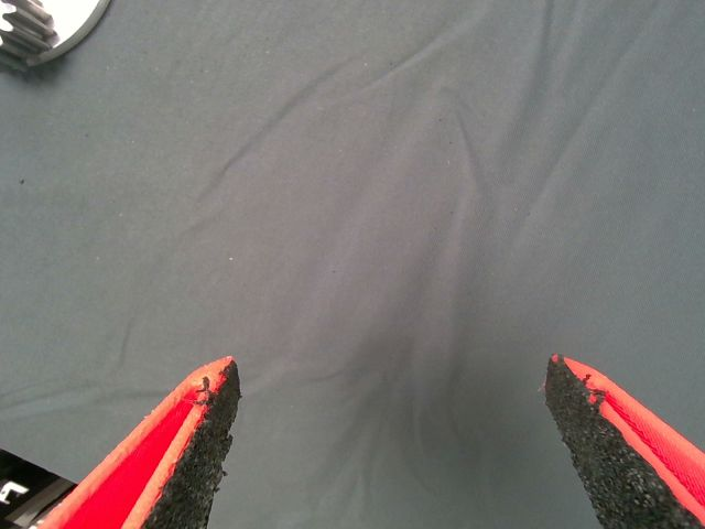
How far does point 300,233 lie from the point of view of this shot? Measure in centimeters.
about 24.0 cm
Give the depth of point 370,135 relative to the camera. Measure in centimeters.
about 23.4 cm
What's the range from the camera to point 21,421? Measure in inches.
about 9.8 in
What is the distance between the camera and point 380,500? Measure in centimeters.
about 26.5 cm
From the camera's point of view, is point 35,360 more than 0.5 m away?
no
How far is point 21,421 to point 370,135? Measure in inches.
about 10.4 in
